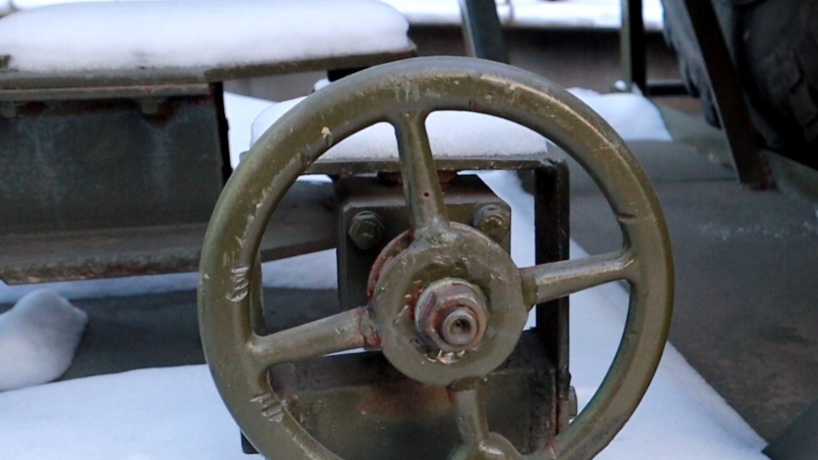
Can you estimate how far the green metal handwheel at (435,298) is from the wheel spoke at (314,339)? 64 millimeters
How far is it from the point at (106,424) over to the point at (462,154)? 352 millimeters
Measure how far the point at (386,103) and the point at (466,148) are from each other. 94 millimeters
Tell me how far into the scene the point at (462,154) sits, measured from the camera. 829 millimeters
